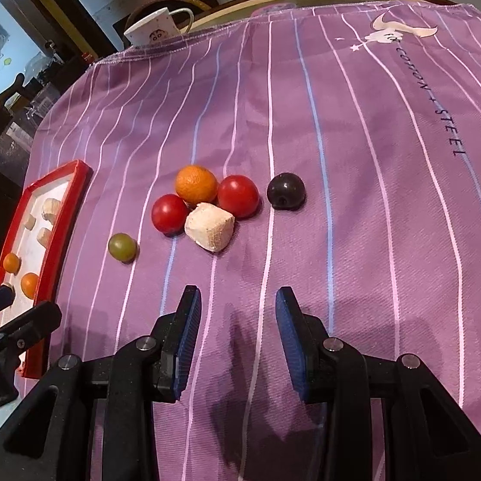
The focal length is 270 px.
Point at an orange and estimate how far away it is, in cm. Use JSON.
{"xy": [195, 182], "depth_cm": 20.2}
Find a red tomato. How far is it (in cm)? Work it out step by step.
Pixel: (238, 194)
Edges: (220, 183), (257, 207)
Span in the image = √((257 − 220)² + (207 − 183)²) = 44 px
True span ≈ 3.2 cm
Distance from the camera = focal length × true span ÷ span in the image = 270 × 3.2 ÷ 44 = 19.6 cm
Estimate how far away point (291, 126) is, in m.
0.23
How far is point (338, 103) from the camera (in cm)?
22.3
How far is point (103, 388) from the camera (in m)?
0.06
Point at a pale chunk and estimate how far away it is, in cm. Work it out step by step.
Pixel: (210, 225)
Edges: (188, 216), (231, 237)
Span in the image = √((231 − 188)² + (237 − 216)²) = 48 px
True span ≈ 3.5 cm
Distance from the camera = focal length × true span ÷ span in the image = 270 × 3.5 ÷ 48 = 19.7 cm
